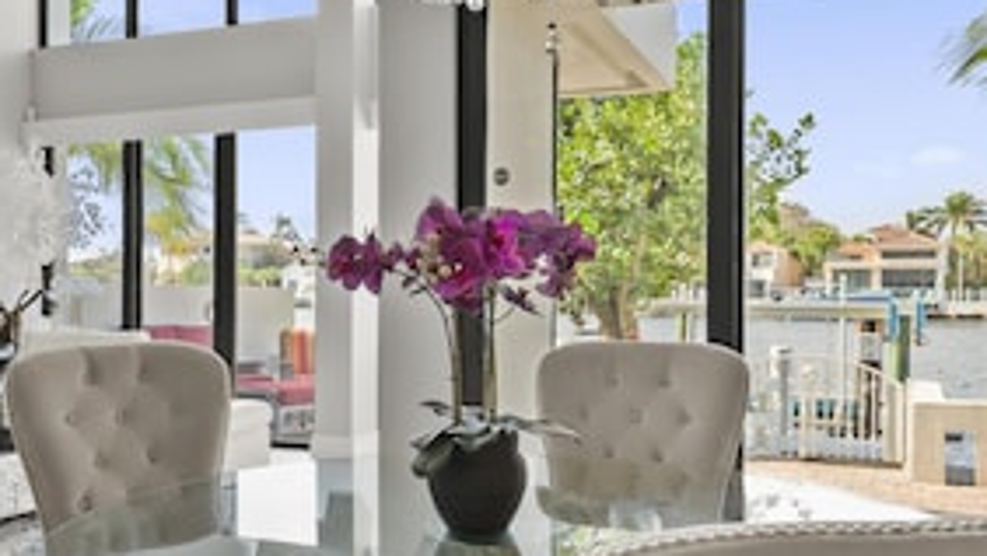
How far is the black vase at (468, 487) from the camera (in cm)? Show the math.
Edges: (490, 433), (490, 543)
Physical size ≈ 17.0 cm
Apparent size = 543 - 433 = 110 px
Focal length ≈ 1100 px
Distance from the camera = focal length × physical size / apparent size = 1100 × 17.0 / 110 = 170.0 cm
